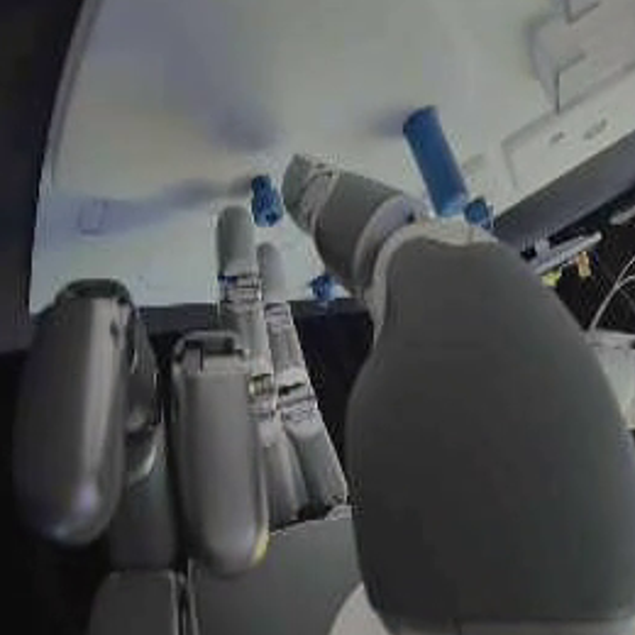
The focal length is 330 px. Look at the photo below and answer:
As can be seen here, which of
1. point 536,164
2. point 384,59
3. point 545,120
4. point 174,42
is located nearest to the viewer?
point 174,42

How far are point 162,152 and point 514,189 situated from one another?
299 mm

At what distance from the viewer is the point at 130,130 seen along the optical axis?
0.100 m

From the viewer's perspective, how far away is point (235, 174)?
0.476ft

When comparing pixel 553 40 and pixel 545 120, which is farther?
pixel 545 120

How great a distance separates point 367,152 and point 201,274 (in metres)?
0.125

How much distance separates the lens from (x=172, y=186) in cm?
13.4

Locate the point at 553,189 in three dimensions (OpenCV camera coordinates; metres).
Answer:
(0.289, -0.131, 0.330)

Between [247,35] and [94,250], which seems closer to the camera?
[247,35]

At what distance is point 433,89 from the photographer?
13.5 cm

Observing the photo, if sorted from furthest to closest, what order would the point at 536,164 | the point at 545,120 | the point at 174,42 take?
the point at 536,164
the point at 545,120
the point at 174,42

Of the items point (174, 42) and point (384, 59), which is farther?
point (384, 59)

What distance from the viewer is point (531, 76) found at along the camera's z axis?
0.137 m

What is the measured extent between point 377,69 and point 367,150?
47mm

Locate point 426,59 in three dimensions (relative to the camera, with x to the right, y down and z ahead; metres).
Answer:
(0.043, -0.087, 0.117)

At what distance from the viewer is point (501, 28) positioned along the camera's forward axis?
0.349ft

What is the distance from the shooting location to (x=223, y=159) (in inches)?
5.26

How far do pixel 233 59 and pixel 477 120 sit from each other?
0.462ft

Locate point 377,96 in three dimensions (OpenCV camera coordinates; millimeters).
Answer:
(25, -78, 131)

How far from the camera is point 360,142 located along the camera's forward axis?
0.156m

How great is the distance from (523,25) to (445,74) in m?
0.042

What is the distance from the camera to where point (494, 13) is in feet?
0.326

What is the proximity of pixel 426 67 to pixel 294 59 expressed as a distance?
60 mm
